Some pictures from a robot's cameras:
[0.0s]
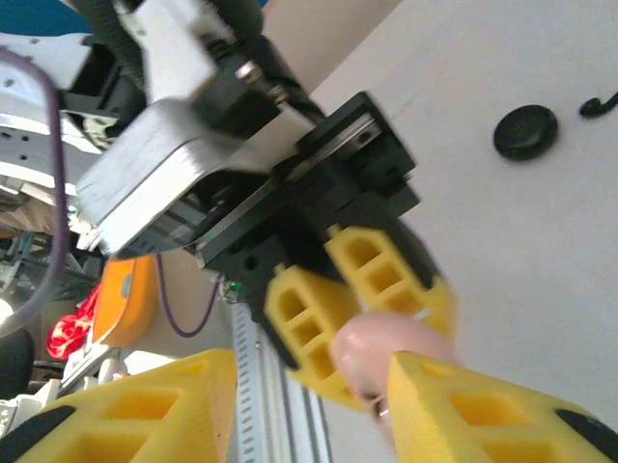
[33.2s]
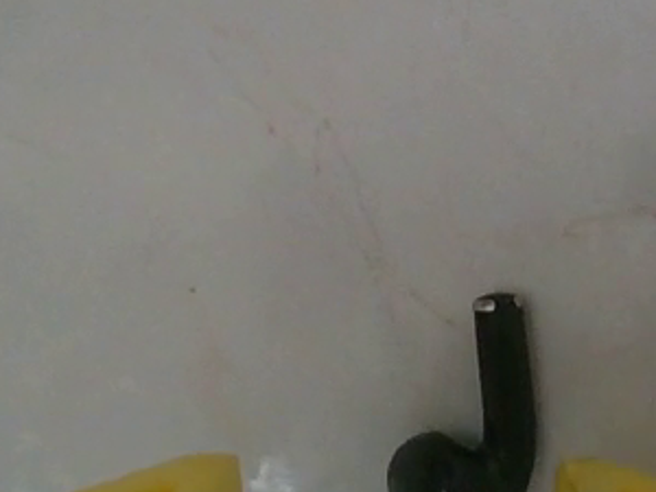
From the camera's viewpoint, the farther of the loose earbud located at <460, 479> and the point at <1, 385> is the point at <1, 385>.
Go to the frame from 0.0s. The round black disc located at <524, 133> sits 31 centimeters from the camera.
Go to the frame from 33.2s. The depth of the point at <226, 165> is 12 centimeters.
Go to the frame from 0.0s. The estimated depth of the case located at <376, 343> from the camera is 11 centimeters.
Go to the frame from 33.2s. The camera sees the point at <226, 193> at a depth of 12 centimeters.
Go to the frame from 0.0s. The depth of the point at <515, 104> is 35 centimeters.
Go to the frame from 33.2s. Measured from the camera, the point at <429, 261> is 11 centimeters away.
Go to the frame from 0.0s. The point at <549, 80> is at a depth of 33 centimeters.
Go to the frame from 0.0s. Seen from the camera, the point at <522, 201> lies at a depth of 31 centimeters.
